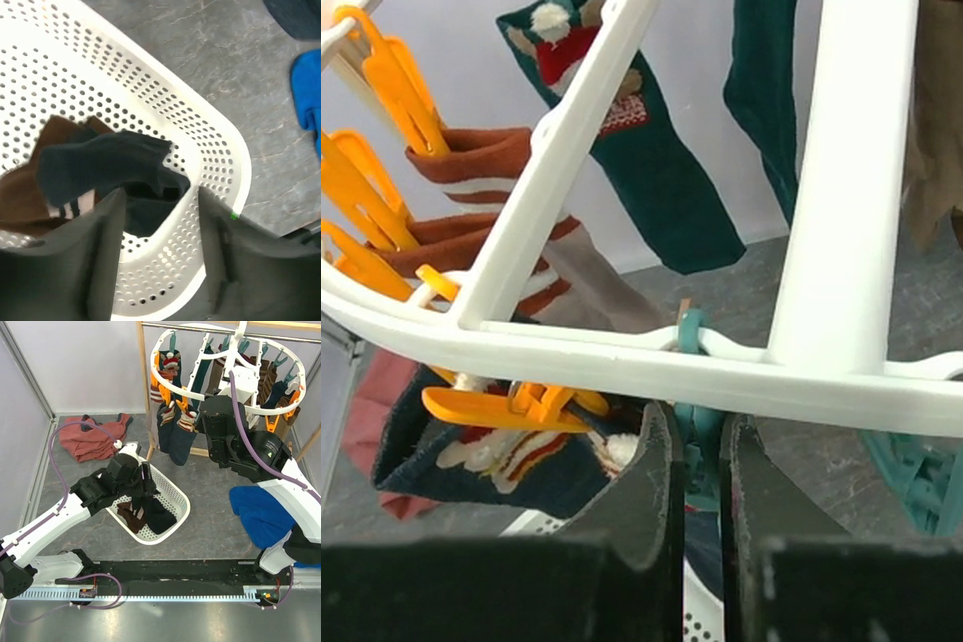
Estimate the distance between the fingertips and the teal plastic clip at (688, 335).
(a) 0.014 metres
(b) 0.028 metres
(c) 0.007 metres
Answer: (b)
